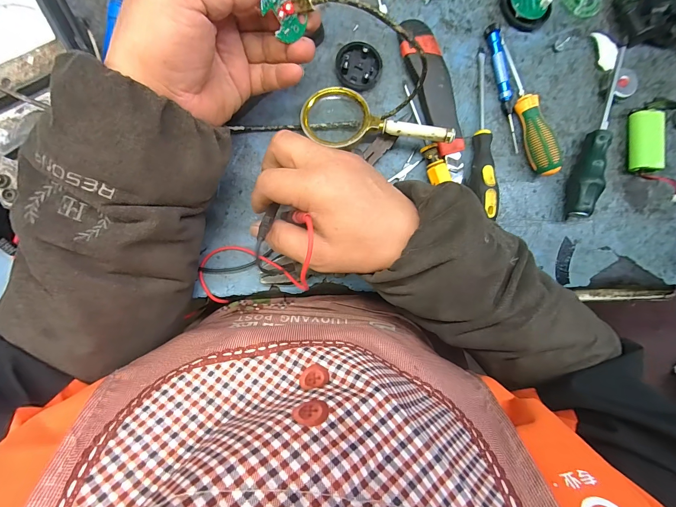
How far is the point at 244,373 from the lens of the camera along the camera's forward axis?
18.6 centimetres

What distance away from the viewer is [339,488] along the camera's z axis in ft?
0.394

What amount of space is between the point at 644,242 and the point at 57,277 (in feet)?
1.873

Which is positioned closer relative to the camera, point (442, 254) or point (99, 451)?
point (99, 451)

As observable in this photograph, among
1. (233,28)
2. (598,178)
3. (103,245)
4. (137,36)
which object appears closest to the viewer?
(137,36)

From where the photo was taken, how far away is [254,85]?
26.1 centimetres

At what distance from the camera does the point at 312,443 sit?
13.3cm

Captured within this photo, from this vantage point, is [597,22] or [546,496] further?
[597,22]

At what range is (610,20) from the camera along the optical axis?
1.246 ft

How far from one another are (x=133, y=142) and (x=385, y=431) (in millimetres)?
210

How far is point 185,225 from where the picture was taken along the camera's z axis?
23.6 cm

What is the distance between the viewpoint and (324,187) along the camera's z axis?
217mm

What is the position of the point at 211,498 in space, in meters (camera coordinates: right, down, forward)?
(-0.045, 0.086, 0.111)

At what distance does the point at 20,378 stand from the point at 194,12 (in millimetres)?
260

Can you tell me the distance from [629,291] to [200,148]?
516 millimetres

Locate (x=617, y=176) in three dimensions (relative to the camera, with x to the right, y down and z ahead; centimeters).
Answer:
(33.5, -9.2, 37.8)

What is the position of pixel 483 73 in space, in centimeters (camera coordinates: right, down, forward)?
(16.2, -20.1, 35.2)

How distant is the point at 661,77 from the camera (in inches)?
15.34

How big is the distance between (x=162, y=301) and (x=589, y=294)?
483mm

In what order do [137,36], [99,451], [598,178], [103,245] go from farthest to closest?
[598,178]
[103,245]
[137,36]
[99,451]

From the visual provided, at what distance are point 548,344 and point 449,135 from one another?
0.203 m

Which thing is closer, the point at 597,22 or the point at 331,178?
the point at 331,178

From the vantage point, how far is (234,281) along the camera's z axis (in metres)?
0.317
